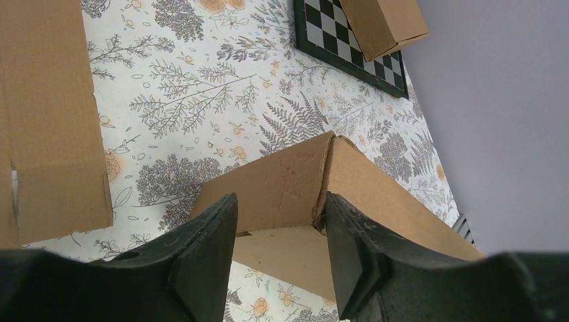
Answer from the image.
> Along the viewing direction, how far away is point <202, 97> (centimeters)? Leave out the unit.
32.4
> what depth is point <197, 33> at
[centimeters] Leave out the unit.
33.9
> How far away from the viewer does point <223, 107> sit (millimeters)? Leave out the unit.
340
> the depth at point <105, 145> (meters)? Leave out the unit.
0.252
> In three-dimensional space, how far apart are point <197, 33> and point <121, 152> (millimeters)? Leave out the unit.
170
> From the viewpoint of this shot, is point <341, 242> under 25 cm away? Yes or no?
Yes.
